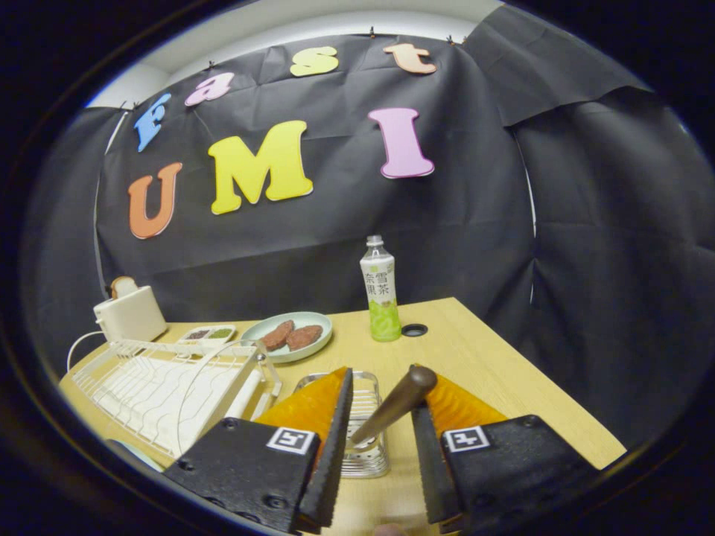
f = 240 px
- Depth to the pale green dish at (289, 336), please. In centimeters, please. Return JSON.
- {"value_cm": 46.7}
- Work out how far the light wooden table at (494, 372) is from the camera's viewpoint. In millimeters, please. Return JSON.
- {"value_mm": 264}
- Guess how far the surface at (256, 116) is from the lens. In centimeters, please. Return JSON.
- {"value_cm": 61.5}
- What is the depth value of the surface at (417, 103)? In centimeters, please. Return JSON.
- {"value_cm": 62.2}
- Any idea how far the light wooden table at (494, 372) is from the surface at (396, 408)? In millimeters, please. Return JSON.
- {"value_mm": 261}
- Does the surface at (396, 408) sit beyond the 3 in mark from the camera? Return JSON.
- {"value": true}
